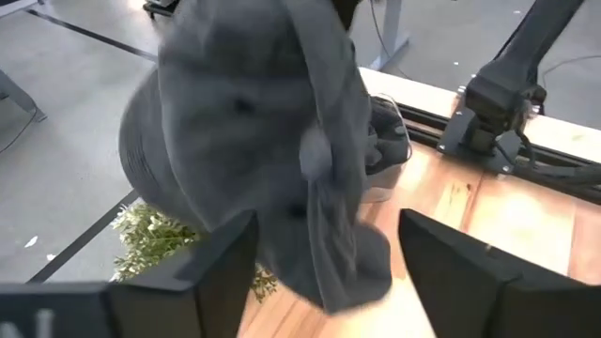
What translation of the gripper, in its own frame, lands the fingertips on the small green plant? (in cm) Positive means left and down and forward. [15.1, 9.8, 15.3]
